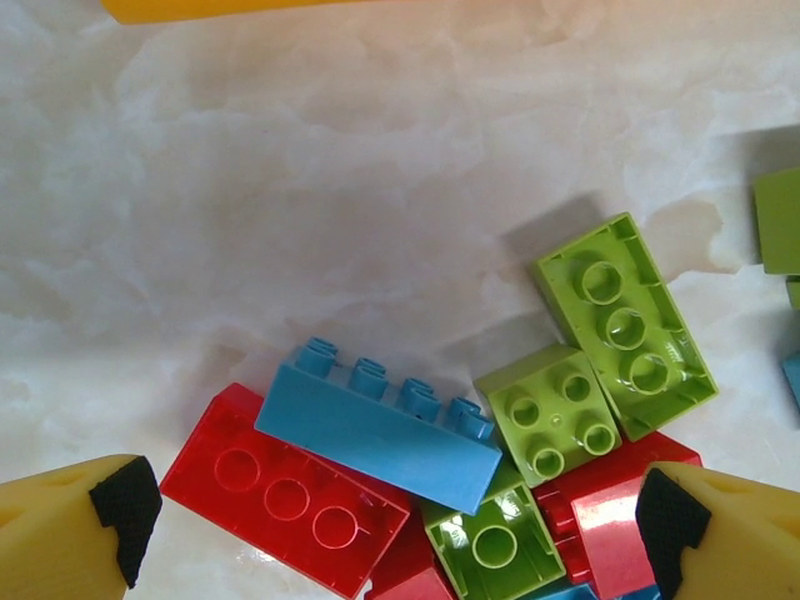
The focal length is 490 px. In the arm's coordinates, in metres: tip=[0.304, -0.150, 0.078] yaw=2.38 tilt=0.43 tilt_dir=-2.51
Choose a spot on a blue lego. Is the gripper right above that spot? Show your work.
Blue lego: at (390, 431)
Spot straight below the gripper: (384, 431)
Error right in the picture: about 0.001 m
Error up in the picture: about 0.000 m
Picture right, in the arm's axes = (cos(yaw), sin(yaw)) = (cos(2.38), sin(2.38)) = (-0.724, 0.690)
Picture up, in the arm's axes = (-sin(yaw), cos(yaw)) = (-0.690, -0.724)
Move = error right * picture right + error up * picture up = 0.001 * (-0.724, 0.690) + 0.000 * (-0.690, -0.724) = (-0.001, 0.001) m
Goal = tip + move = (0.304, -0.150) + (-0.001, 0.001) = (0.303, -0.149) m
Length of the move = sqrt((-0.001)^2 + 0.001^2) = 0.001 m
Lined up (within 0.02 m)? 0.001 < 0.02, so yes
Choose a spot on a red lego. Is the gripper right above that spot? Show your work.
Red lego: at (323, 518)
Spot straight below the gripper: (384, 431)
Error right in the picture: about -0.016 m
Error up in the picture: about -0.028 m
Picture right, in the arm's axes = (cos(yaw), sin(yaw)) = (cos(2.38), sin(2.38)) = (-0.724, 0.690)
Picture up, in the arm's axes = (-sin(yaw), cos(yaw)) = (-0.690, -0.724)
Move = error right * picture right + error up * picture up = -0.016 * (-0.724, 0.690) + (-0.028) * (-0.690, -0.724) = (0.031, 0.009) m
Goal = tip + move = (0.304, -0.150) + (0.031, 0.009) = (0.335, -0.141) m
Length of the move = sqrt(0.031^2 + 0.009^2) = 0.032 m
Lined up (within 0.02 m)? 0.032 >= 0.02, so no
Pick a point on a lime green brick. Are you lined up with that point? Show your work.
Lime green brick: at (554, 418)
Spot straight below the gripper: (384, 431)
Error right in the picture: about 0.050 m
Error up in the picture: about 0.001 m
Picture right, in the arm's axes = (cos(yaw), sin(yaw)) = (cos(2.38), sin(2.38)) = (-0.724, 0.690)
Picture up, in the arm's axes = (-sin(yaw), cos(yaw)) = (-0.690, -0.724)
Move = error right * picture right + error up * picture up = 0.050 * (-0.724, 0.690) + 0.001 * (-0.690, -0.724) = (-0.037, 0.034) m
Goal = tip + move = (0.304, -0.150) + (-0.037, 0.034) = (0.267, -0.116) m
Length of the move = sqrt((-0.037)^2 + 0.034^2) = 0.050 m
Lined up (within 0.02 m)? 0.050 >= 0.02, so no
